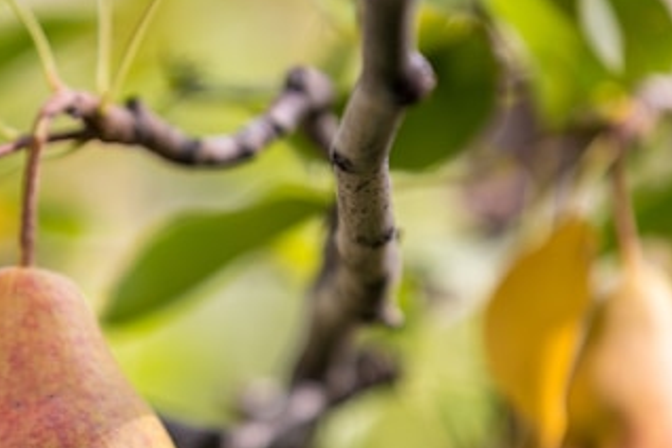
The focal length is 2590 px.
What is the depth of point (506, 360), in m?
0.648
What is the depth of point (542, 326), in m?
0.648
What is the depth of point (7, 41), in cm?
70.3
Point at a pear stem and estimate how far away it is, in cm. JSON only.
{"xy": [34, 172], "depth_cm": 56.5}
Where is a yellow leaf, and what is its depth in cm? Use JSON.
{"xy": [542, 328], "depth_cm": 64.7}
